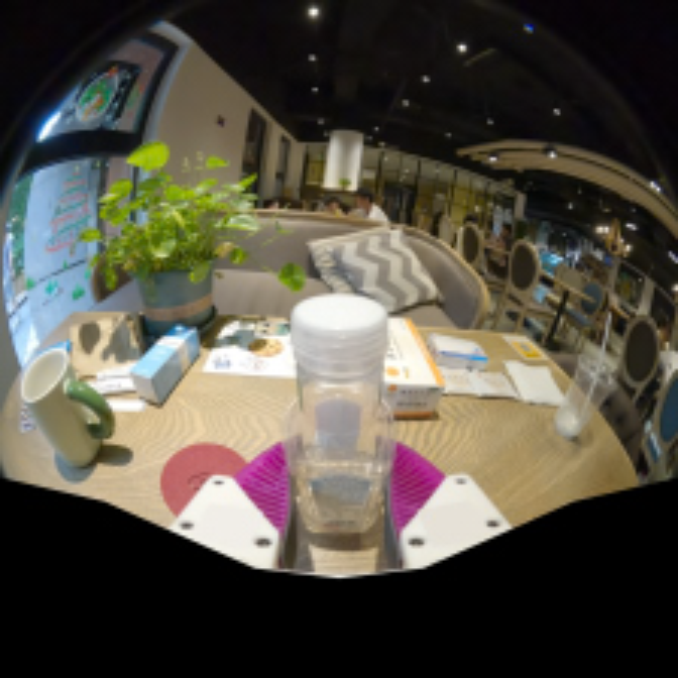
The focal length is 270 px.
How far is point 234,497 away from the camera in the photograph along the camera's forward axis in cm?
8.5

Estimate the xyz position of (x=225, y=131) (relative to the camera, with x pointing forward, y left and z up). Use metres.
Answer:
(1.926, 1.206, 2.185)

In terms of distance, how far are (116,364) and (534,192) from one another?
7617 millimetres

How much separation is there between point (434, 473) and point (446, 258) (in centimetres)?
127.4

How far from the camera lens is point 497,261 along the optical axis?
3.441 metres

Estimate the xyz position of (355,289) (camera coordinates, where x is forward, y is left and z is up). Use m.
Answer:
(1.105, -0.068, 0.207)

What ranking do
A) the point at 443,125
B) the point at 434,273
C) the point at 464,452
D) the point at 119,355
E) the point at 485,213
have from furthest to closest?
the point at 485,213
the point at 443,125
the point at 434,273
the point at 119,355
the point at 464,452

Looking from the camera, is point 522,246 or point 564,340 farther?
point 564,340

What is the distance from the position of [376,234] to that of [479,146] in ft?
16.295

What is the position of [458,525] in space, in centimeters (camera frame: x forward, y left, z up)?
(6.6, -4.1, -6.4)

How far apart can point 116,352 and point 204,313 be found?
0.524ft

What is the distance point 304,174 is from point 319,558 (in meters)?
6.528

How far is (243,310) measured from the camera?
3.168 ft

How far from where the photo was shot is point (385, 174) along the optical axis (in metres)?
5.185

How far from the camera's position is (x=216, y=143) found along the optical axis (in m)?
1.851

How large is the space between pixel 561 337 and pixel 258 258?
3.517m

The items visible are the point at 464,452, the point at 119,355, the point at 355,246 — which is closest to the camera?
the point at 464,452

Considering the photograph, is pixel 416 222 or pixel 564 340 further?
pixel 416 222

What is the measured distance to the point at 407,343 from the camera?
0.335 metres

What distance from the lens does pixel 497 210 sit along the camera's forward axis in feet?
17.408

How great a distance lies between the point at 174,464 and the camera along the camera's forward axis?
186 millimetres

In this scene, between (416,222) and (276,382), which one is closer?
(276,382)

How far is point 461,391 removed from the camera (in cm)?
33.7
